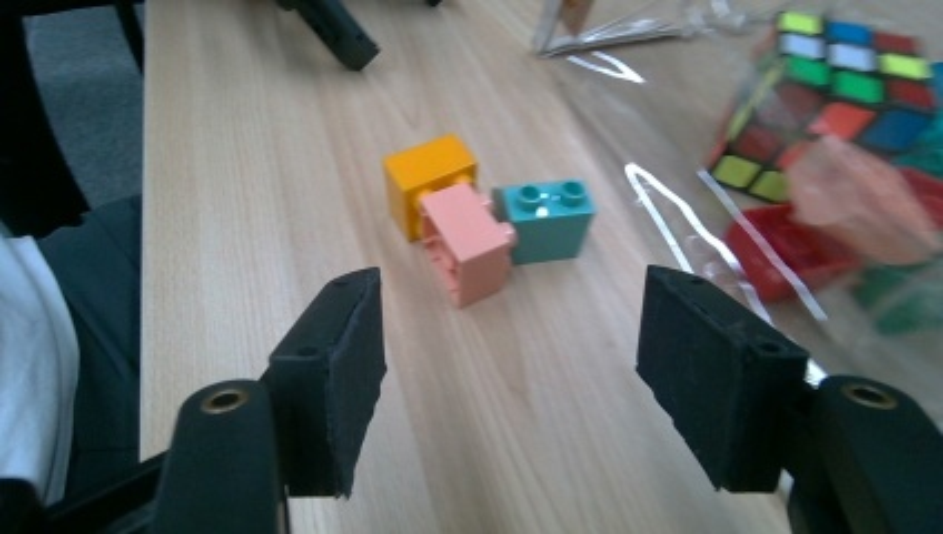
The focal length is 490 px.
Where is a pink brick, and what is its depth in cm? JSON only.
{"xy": [468, 241], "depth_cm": 16.2}
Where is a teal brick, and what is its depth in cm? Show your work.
Position in the image: (543, 221)
Endpoints: (511, 225), (593, 215)
Apparent size = sqrt((593 - 511)^2 + (225 - 215)^2) = 83 px
Physical size: about 3.1 cm
Distance from the camera = focal length * physical size / apparent size = 490 * 3.1 / 83 = 18.3 cm
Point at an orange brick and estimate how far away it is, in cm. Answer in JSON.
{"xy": [430, 176], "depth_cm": 17.8}
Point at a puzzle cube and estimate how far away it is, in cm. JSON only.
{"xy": [828, 94], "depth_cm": 17.4}
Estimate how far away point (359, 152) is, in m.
0.227
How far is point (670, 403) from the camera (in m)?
0.090
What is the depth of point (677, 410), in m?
0.088
